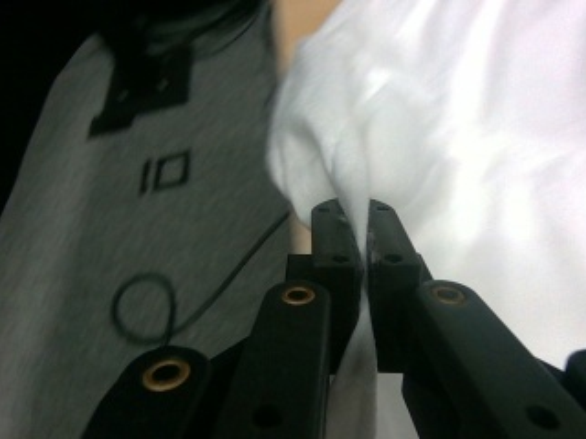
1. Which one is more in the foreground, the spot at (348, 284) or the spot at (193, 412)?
the spot at (193, 412)
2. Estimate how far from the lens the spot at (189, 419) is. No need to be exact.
approximately 5 cm
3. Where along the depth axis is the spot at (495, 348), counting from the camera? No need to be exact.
approximately 6 cm
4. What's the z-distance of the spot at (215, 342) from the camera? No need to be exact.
approximately 92 cm
